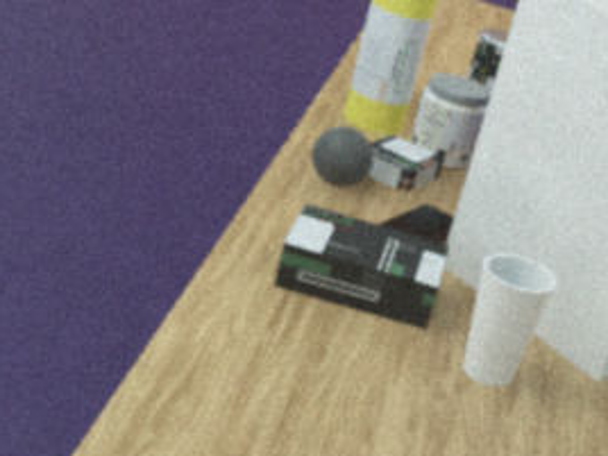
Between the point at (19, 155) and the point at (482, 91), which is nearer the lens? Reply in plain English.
The point at (482, 91) is nearer the lens.
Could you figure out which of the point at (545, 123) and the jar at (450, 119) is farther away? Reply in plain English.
I'd go with the jar at (450, 119).
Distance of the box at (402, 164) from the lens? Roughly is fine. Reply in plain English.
I'd say 145 centimeters.
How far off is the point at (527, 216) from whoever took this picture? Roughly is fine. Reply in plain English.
Roughly 120 centimeters from the viewpoint.
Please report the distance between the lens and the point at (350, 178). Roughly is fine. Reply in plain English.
I'd estimate 139 centimeters.
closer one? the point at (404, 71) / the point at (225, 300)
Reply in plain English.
The point at (225, 300) is in front.
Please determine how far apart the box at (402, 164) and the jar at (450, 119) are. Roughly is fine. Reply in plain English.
roughly 10 centimeters
